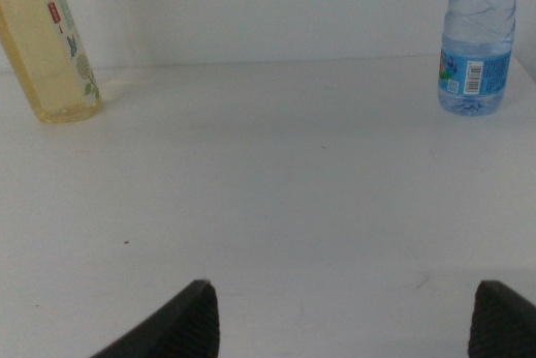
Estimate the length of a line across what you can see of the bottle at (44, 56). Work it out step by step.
Physical span ~ 6.8 cm
Edges: (14, 68), (80, 43)
Span in the image = sqrt((80 - 14)**2 + (68 - 43)**2) = 71 px
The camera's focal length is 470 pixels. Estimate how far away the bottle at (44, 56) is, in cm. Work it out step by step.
Depth = focal length * physical span / span in the image = 470 * 6.8 / 71 = 45.0 cm
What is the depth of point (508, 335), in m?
0.097
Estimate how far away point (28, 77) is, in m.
0.471
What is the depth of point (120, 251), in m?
0.336
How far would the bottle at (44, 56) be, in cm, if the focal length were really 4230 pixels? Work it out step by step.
Depth = focal length * physical span / span in the image = 4230 * 6.8 / 71 = 405.1 cm
